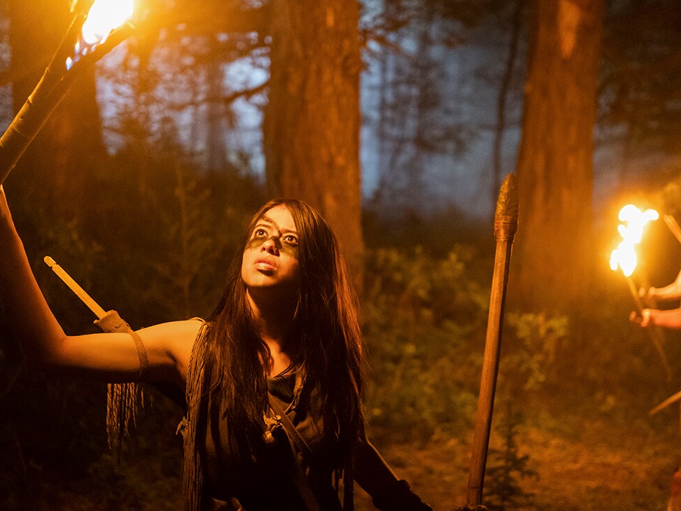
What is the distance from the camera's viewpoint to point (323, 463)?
97.1 inches

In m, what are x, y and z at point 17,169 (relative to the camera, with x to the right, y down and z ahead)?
(-3.11, -0.83, 6.54)

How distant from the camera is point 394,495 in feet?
8.87

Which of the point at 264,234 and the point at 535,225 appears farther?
the point at 535,225

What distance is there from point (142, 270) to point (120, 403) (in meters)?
3.76

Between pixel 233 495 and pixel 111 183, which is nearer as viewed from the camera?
pixel 233 495

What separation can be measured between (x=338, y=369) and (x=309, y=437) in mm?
306

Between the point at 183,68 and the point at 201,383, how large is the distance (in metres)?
7.67

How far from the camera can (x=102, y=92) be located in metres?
16.5

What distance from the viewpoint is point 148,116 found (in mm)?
8159

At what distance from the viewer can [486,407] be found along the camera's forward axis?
2719 millimetres

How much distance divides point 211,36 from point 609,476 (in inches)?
310

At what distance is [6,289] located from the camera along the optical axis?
2.04 meters

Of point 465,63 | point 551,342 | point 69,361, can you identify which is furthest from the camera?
point 465,63

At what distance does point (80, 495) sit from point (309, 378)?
126 inches

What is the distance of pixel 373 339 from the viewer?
7.28 meters

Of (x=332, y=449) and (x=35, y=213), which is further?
(x=35, y=213)

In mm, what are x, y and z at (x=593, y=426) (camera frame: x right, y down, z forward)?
(2721, 1843, 7148)

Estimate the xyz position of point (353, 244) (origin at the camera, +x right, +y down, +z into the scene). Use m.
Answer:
(0.12, -0.10, 6.40)

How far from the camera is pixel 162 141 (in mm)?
9548

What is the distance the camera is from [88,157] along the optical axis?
746 centimetres

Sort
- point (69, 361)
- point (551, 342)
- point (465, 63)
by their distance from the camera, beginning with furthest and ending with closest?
point (465, 63), point (551, 342), point (69, 361)

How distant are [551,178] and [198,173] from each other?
637 centimetres
